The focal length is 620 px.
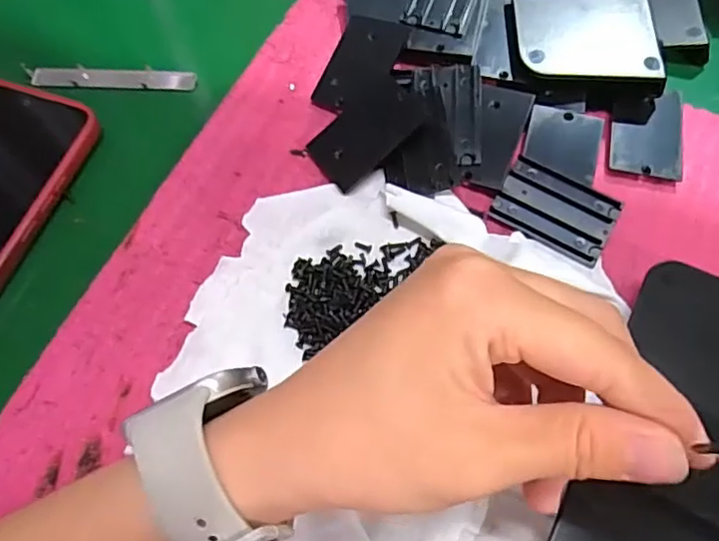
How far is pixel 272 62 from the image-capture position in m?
0.34

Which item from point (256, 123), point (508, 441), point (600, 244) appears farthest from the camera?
point (256, 123)

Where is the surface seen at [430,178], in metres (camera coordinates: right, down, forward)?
(0.034, -0.045, 0.293)

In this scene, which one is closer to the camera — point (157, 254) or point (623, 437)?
point (623, 437)

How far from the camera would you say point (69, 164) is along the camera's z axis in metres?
0.31

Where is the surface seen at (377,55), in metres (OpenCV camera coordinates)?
(0.009, -0.112, 0.317)

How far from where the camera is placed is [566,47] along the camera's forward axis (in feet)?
0.99

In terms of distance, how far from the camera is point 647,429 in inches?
6.37

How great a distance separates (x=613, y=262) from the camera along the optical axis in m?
0.28

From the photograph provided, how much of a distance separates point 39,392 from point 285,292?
10.9cm

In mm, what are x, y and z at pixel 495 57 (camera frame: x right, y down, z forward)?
(70, -111, 311)

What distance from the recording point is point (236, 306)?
0.902 feet

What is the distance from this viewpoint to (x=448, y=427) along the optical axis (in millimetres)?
159

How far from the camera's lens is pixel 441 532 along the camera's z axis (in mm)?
236

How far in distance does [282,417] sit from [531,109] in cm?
20.8

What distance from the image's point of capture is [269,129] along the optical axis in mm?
318

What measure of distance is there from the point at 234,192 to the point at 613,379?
0.20 m

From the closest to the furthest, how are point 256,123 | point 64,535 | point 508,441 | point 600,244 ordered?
1. point 508,441
2. point 64,535
3. point 600,244
4. point 256,123

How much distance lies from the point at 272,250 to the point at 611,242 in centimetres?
16.1

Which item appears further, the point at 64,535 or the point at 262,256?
the point at 262,256

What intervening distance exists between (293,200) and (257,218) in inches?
0.74

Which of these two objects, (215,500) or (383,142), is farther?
(383,142)
